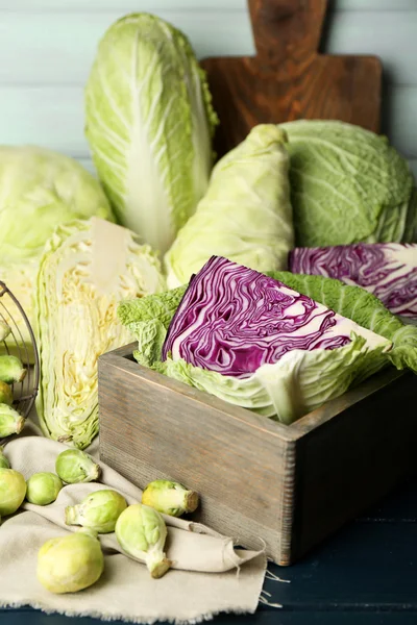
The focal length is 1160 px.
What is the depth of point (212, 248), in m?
1.134
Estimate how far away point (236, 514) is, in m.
0.809
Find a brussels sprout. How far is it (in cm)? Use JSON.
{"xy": [144, 536], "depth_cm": 78.0}
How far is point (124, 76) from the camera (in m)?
1.227
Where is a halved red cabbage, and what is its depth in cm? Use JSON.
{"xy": [247, 321], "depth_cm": 83.5}
